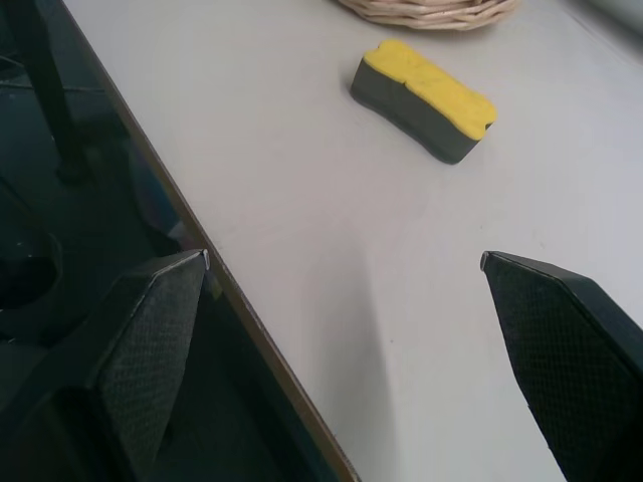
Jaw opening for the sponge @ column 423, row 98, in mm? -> Approx. 37 mm.
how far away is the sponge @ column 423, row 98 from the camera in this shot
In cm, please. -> Approx. 19.9 cm.
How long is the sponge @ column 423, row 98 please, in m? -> Approx. 0.072 m.
